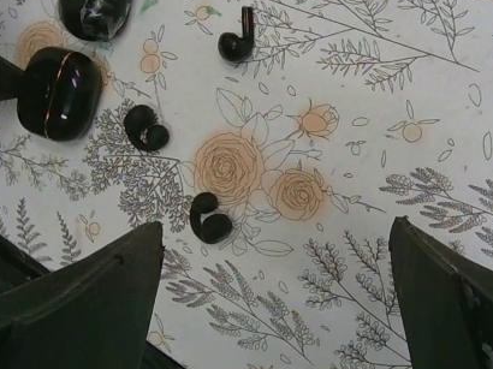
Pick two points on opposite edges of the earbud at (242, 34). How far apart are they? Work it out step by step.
Physical span ≈ 2.6 cm
Edges: (224, 59), (253, 21)
Apparent span = √((253 - 224)² + (59 - 21)²) = 48 px
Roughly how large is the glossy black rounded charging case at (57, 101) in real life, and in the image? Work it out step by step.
Physical span ≈ 5.1 cm
Edges: (48, 138), (70, 52)
Apparent span = √((70 - 48)² + (138 - 52)²) = 89 px
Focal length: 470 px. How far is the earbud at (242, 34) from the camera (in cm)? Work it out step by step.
Depth = focal length · physical span / apparent span = 470 · 2.6 / 48 = 25.5 cm
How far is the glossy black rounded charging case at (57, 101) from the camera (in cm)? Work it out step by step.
Depth = focal length · physical span / apparent span = 470 · 5.1 / 89 = 26.9 cm
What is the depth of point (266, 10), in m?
0.25
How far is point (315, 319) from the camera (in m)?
0.24
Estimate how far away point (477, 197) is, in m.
0.22
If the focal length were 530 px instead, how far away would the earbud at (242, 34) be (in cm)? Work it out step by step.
Depth = focal length · physical span / apparent span = 530 · 2.6 / 48 = 28.7 cm
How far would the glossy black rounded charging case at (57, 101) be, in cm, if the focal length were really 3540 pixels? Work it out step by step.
Depth = focal length · physical span / apparent span = 3540 · 5.1 / 89 = 202.9 cm
